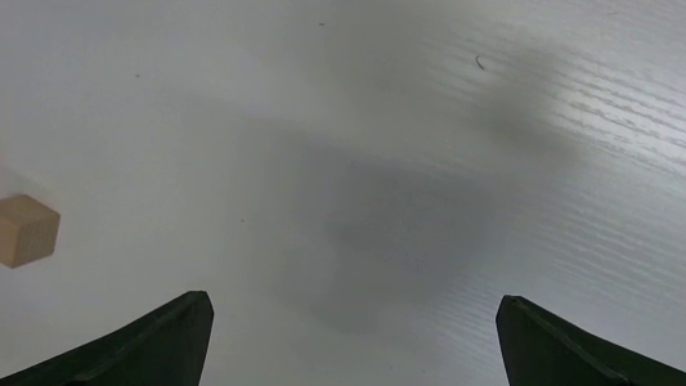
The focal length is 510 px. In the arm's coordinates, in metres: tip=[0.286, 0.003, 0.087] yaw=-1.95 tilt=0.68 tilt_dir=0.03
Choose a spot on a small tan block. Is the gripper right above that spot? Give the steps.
Small tan block: at (17, 228)
Where the gripper would land: (419, 233)
Offset right in the image ≈ -0.225 m
Offset up in the image ≈ -0.005 m
Image right, in the arm's axes = (cos(yaw), sin(yaw)) = (cos(-1.95), sin(-1.95)) = (-0.370, -0.929)
Image up, in the arm's axes = (-sin(yaw), cos(yaw)) = (0.929, -0.370)
Move = offset right × image right + offset up × image up = -0.225 × (-0.370, -0.929) + (-0.005) × (0.929, -0.370) = (0.079, 0.211) m
Goal = tip + move = (0.286, 0.003) + (0.079, 0.211) = (0.365, 0.214) m
Length of the move = √(0.079² + 0.211²) = 0.225 m
Lined up (within 0.02 m)? 0.225 ≥ 0.02, so no
